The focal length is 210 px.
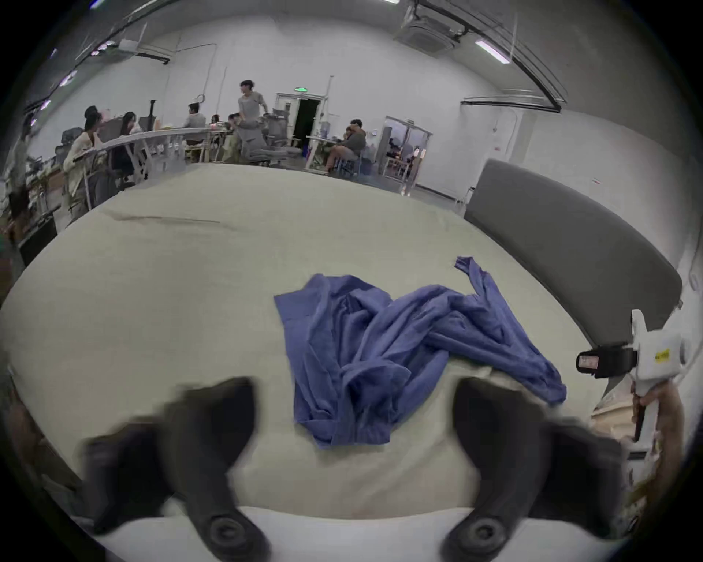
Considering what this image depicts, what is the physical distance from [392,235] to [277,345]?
1.595ft

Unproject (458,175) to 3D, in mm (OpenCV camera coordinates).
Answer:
(4046, -4036, 6632)

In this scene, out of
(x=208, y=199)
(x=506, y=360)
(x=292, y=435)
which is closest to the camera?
(x=292, y=435)

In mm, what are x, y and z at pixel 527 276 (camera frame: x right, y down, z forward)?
(827, -26, 760)

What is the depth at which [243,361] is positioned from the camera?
0.665ft

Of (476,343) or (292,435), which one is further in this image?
(476,343)

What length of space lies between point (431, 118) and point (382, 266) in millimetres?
7766

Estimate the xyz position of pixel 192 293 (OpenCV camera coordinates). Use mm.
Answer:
(-235, 17, 249)

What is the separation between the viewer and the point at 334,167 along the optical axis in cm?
411.3

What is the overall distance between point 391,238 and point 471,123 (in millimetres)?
8480

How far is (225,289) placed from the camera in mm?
277

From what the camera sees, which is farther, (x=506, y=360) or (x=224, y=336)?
(x=506, y=360)

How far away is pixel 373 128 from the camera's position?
548.3cm

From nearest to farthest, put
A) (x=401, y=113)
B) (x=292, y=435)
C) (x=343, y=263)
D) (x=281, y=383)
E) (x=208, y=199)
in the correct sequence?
(x=292, y=435) → (x=281, y=383) → (x=343, y=263) → (x=208, y=199) → (x=401, y=113)

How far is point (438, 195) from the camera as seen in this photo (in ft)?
22.25

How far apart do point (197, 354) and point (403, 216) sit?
838 mm

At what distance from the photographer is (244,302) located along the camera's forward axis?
0.878 ft

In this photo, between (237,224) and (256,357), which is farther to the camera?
(237,224)

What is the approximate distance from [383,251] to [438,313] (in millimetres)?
259

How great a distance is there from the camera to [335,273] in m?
0.38

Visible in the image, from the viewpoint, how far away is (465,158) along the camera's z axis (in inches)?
243.47

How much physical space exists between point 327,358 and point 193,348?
0.16m

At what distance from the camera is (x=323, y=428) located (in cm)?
15.3
